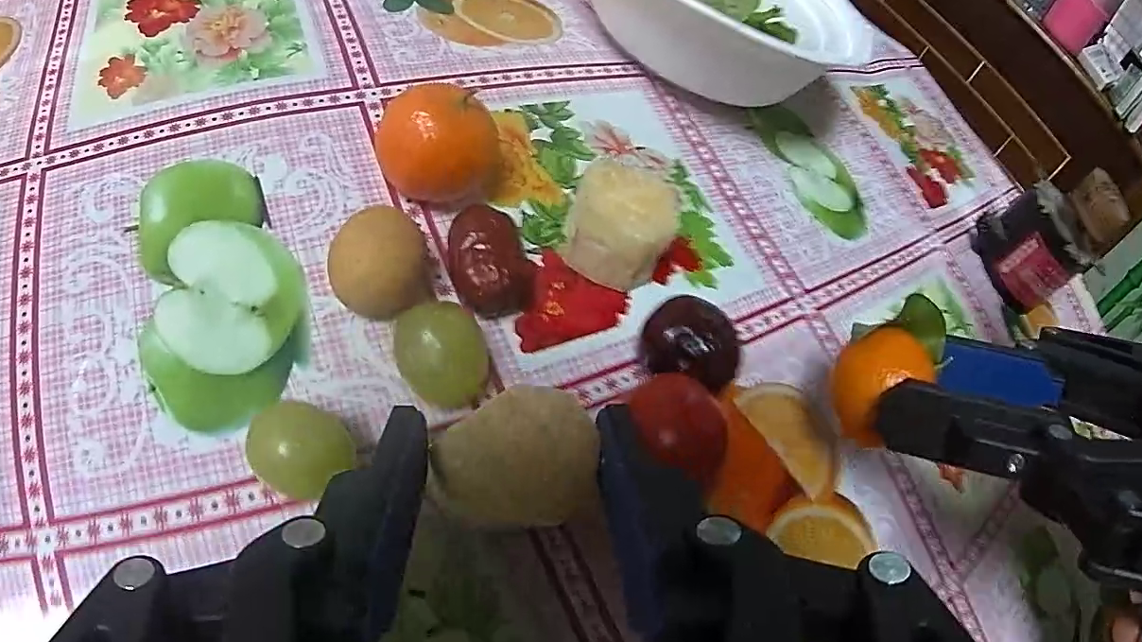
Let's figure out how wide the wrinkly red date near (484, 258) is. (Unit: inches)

I'd put it at 0.9 in.

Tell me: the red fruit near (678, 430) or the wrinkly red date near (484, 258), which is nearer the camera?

Pretty sure it's the red fruit.

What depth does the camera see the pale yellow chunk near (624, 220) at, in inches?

Estimated at 6.3 in.

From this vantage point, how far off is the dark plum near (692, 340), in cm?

About 14.8 cm from the camera.

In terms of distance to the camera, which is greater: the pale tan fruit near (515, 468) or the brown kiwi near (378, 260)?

I think the brown kiwi.

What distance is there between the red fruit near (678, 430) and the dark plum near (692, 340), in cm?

3.2 cm

